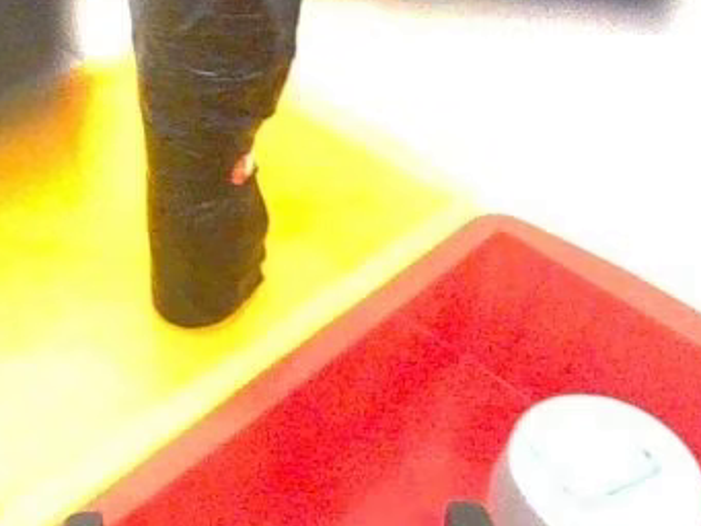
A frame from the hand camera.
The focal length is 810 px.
A string stretched from point (266, 432) to point (64, 399) would measure 9.6 cm.
Behind point (508, 498), at a greater camera distance, sits point (416, 270), by 6.6 cm.
Ranking point (266, 432) and point (311, 111) by depth, the farther comes out as point (311, 111).
